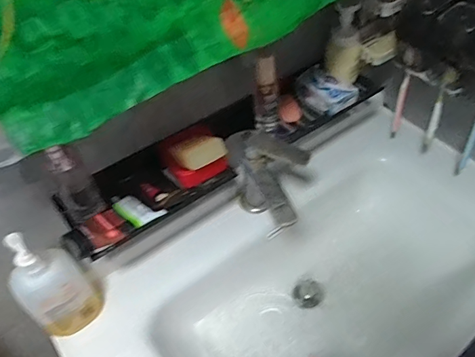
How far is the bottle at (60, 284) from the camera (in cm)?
61.0
